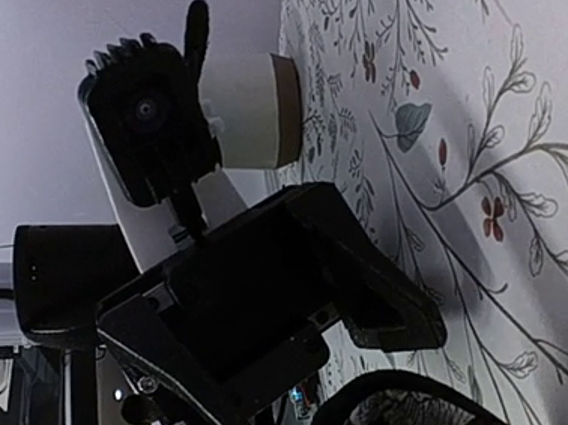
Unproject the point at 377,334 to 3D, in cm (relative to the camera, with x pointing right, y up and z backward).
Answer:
(3.2, -4.2, -17.1)

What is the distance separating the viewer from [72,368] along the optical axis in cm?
89.9

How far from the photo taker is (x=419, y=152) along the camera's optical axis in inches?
6.56

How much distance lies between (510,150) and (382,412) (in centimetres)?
6.8

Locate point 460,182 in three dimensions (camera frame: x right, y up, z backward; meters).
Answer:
(0.050, 0.009, -0.140)

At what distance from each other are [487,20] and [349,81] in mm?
130

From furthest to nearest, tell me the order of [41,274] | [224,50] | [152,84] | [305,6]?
[224,50], [305,6], [41,274], [152,84]

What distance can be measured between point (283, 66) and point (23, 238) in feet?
0.76

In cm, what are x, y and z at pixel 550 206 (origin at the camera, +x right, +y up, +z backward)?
(5.6, 0.2, -9.9)

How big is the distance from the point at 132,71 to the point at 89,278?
0.391ft

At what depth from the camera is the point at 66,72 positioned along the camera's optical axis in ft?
1.67

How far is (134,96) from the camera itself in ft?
0.51

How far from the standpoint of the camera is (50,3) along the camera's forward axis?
0.45 metres

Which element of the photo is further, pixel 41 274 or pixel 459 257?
pixel 41 274

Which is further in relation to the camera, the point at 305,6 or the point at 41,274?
the point at 305,6

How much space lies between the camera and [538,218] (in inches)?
4.05

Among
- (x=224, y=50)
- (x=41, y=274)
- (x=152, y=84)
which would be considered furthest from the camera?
(x=224, y=50)

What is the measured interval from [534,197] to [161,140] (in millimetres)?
115

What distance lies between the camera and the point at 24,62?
48.9cm

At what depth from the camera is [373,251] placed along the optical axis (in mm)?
155

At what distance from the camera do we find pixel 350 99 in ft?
0.80

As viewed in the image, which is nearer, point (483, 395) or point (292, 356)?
point (483, 395)

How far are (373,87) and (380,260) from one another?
0.293ft
